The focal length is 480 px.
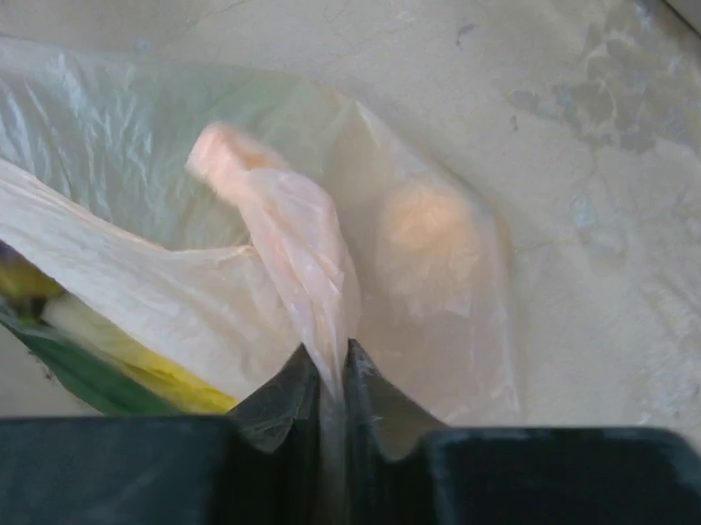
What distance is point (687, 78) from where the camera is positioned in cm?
29.4

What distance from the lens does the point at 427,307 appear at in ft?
0.951

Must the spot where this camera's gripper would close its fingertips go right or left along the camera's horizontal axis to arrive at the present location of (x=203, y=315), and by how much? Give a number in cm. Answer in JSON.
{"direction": "left", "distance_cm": 4.9}

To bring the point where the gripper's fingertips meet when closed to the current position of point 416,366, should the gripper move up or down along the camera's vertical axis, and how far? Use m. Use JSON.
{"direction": "down", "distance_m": 0.036}

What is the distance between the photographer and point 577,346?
29.4cm

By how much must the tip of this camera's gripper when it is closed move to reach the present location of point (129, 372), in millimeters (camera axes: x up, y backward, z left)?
(-21, -61, 93)

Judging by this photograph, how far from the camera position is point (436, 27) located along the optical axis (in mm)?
318

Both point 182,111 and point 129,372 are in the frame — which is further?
point 182,111

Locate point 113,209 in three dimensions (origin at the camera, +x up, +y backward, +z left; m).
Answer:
(0.032, -0.283, 0.143)

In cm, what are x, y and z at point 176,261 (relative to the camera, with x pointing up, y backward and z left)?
(0.0, -18.3, 6.8)

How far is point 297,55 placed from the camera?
0.330 metres

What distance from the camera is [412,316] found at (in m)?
0.289

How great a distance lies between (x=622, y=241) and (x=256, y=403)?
0.912ft

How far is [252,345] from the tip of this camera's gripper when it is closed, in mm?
39

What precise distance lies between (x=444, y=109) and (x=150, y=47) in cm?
21.9

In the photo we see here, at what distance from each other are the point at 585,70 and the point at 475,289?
155 millimetres

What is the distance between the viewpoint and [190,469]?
31 mm

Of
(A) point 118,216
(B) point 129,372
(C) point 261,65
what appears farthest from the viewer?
(C) point 261,65

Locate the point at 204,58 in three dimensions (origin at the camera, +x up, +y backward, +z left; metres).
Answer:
(0.147, -0.339, 0.105)

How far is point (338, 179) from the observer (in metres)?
0.306

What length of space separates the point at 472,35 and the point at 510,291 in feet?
0.555

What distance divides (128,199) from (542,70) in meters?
0.272

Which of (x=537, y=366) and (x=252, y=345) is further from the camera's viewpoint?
(x=537, y=366)

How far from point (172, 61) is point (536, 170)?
10.38 inches

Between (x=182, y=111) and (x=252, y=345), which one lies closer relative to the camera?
(x=252, y=345)

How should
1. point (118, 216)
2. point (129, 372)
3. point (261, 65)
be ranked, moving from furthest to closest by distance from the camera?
point (261, 65)
point (118, 216)
point (129, 372)

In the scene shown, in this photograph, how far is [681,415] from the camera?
0.283 meters
